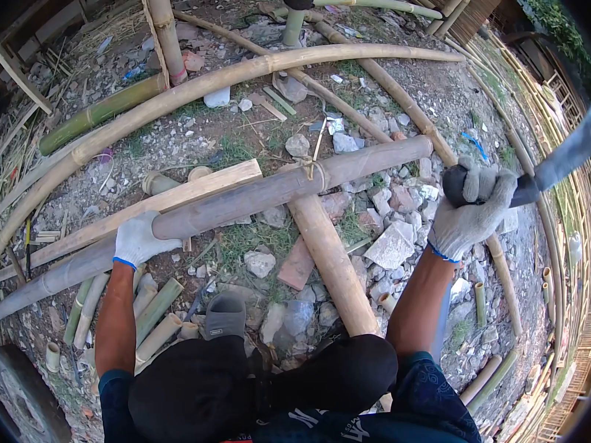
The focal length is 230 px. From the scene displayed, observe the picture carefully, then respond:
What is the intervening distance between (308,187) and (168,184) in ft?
1.239

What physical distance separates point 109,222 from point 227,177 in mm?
352

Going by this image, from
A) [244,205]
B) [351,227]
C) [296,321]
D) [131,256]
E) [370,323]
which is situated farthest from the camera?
[351,227]

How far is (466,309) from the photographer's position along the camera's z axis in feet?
2.175

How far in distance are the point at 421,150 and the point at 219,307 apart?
0.734 metres

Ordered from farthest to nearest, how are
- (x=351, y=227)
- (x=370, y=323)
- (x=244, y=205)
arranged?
1. (x=351, y=227)
2. (x=370, y=323)
3. (x=244, y=205)

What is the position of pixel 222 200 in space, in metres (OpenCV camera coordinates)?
(-0.155, -0.045, 0.469)

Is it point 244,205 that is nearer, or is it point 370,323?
point 244,205

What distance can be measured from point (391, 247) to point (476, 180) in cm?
47.3

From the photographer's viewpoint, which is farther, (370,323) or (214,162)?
(214,162)

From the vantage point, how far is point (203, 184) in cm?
51.1

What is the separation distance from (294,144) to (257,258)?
34.7 cm

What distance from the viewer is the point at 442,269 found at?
0.262 metres

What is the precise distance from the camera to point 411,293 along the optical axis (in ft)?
1.006

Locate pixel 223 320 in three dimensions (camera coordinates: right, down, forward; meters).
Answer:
(-0.180, 0.250, 0.513)

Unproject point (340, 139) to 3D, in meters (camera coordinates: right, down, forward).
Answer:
(0.150, -0.267, 0.701)

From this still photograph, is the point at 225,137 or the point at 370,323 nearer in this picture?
the point at 370,323

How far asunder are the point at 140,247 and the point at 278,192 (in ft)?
1.072

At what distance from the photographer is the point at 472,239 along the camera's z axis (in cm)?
21.3

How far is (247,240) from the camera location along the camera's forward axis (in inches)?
24.18

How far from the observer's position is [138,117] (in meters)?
0.487

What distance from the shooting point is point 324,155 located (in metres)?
0.722

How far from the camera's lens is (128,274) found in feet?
1.132
